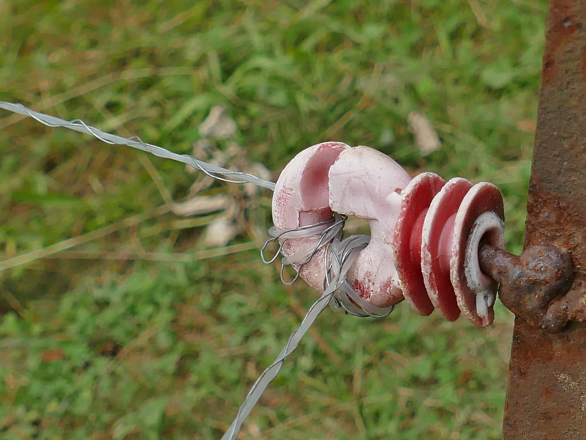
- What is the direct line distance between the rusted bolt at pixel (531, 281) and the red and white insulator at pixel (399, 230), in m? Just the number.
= 0.036
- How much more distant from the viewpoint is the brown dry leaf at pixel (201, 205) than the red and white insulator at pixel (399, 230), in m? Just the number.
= 0.378
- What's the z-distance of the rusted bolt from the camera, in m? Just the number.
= 0.250
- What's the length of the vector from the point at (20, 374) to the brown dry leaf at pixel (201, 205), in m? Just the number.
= 0.152
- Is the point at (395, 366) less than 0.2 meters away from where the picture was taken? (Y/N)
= N
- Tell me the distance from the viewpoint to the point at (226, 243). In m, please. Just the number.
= 0.626
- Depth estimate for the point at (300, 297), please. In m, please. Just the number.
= 0.587
